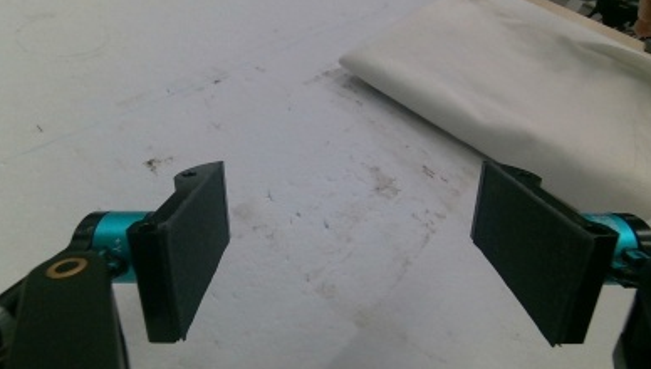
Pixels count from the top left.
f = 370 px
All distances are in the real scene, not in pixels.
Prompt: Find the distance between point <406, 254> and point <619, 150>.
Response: 152 mm

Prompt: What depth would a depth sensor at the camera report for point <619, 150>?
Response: 214 mm

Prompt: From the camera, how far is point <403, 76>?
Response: 232 mm

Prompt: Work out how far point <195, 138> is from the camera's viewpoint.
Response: 189 mm

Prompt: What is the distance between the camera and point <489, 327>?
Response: 151 mm

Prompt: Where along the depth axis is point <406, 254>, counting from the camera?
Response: 168 mm

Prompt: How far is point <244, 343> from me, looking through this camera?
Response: 129 mm

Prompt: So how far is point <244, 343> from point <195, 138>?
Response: 108 mm

